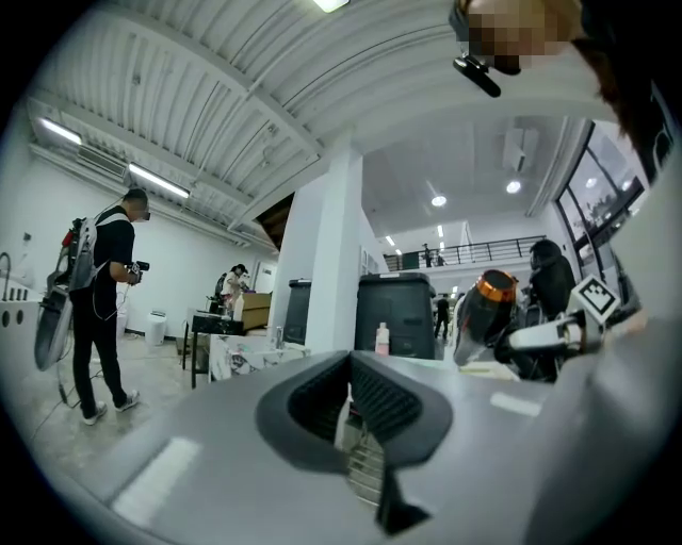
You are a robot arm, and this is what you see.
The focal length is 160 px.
Not the pixel distance, the real one: how far is pixel 334,164 from pixel 463,340?
approximately 1.66m
How much more distant from the viewpoint is pixel 480,258 than pixel 363,268?
approximately 2.32m
How far does pixel 338,205 lie from the point of view of this shot?
approximately 1.15m
Depth to pixel 463,340, please.
approximately 0.23m
Looking at this photo, would you say pixel 476,270 is nearer to the camera than pixel 334,164? Yes or no?
no
quick q: pixel 312,309 under 2m from the cam? Yes or no?
yes
What is the Euclidean distance between pixel 363,268 and pixel 476,270?
approximately 4.96m
